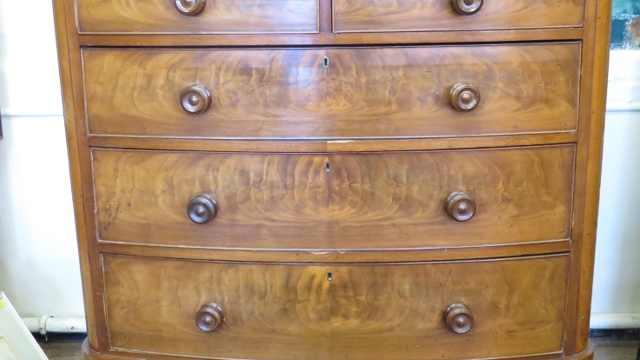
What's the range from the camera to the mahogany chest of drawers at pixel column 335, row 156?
6.3 feet

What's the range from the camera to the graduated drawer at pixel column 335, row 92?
6.2 feet

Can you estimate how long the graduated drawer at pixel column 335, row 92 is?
3.2 feet

